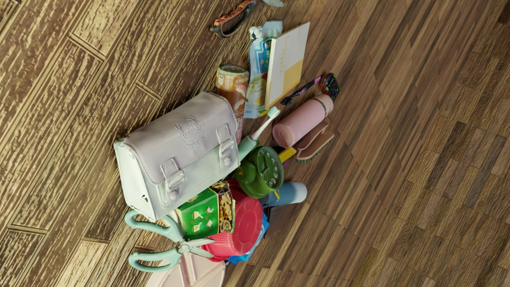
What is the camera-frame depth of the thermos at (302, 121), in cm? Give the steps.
Edges: (275, 141), (330, 98)
Real span across the view ≈ 17.9 cm
Apparent span = √((330 − 275)² + (141 − 98)²) = 70 px
Focal length ≈ 420 px
Depth = focal length × real span / apparent span = 420 × 17.9 / 70 = 107.4 cm
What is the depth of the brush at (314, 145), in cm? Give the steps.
Edges: (294, 156), (328, 125)
Real span across the view ≈ 12.7 cm
Apparent span = √((328 − 294)² + (156 − 125)²) = 46 px
Depth = focal length × real span / apparent span = 420 × 12.7 / 46 = 116.0 cm
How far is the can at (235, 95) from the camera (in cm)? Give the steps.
Edges: (245, 68), (236, 141)
Real span across the view ≈ 13.8 cm
Apparent span = √((245 − 236)² + (141 − 68)²) = 74 px
Depth = focal length × real span / apparent span = 420 × 13.8 / 74 = 78.3 cm
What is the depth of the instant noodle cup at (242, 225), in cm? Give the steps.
Edges: (238, 183), (208, 259)
Real span across the view ≈ 18.3 cm
Apparent span = √((238 − 208)² + (259 − 183)²) = 82 px
Depth = focal length × real span / apparent span = 420 × 18.3 / 82 = 93.7 cm
